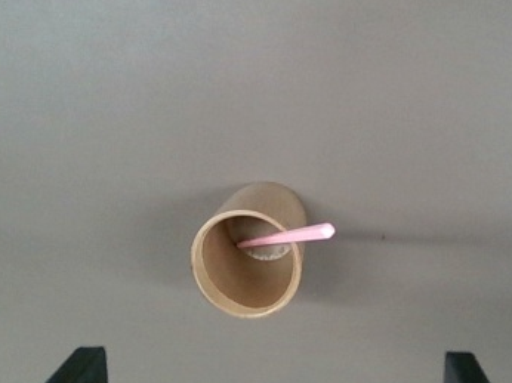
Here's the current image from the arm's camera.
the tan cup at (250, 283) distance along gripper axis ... 31 centimeters
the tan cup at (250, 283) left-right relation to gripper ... Left
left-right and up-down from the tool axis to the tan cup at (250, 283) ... Left by 4 centimeters, then down by 8 centimeters
